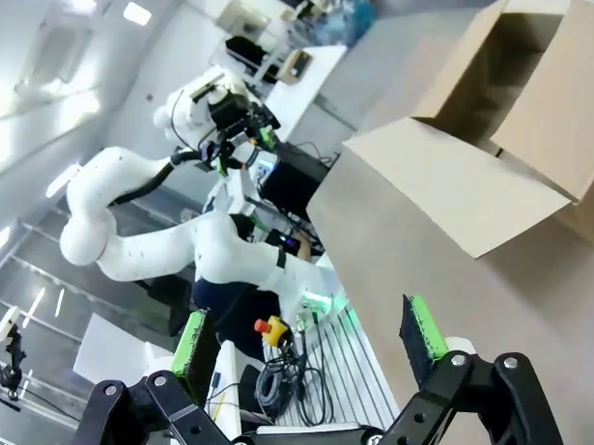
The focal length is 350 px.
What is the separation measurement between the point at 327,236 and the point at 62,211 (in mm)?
5037

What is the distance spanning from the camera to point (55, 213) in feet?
13.978

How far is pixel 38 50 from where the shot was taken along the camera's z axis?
2166 millimetres

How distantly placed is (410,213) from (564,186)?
0.349 meters

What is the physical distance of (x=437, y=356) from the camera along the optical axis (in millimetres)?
99

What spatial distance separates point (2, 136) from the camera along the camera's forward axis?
2272 mm

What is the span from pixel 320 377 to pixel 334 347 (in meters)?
0.076

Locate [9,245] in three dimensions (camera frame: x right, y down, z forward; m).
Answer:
(-3.479, 0.260, 3.230)

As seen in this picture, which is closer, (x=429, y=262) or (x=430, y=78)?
(x=429, y=262)

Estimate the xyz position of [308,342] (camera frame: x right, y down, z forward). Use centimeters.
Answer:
(2.7, 28.3, 79.8)

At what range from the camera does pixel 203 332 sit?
125 millimetres

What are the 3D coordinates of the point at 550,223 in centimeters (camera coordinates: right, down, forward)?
(30.9, 0.0, 35.2)

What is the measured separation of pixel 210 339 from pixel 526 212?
268 millimetres

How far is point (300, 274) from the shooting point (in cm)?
85.6

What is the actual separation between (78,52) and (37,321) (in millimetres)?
2949

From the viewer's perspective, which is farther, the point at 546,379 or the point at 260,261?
the point at 260,261

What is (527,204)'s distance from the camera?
264 millimetres

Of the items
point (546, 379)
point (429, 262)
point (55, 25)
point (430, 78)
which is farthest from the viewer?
point (55, 25)

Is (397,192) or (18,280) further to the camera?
(18,280)

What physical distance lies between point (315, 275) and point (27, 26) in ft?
9.162

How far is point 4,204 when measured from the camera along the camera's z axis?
9.502 ft

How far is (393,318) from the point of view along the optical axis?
0.508 metres

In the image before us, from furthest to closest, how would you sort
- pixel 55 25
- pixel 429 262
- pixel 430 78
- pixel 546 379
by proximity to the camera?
pixel 55 25, pixel 430 78, pixel 429 262, pixel 546 379
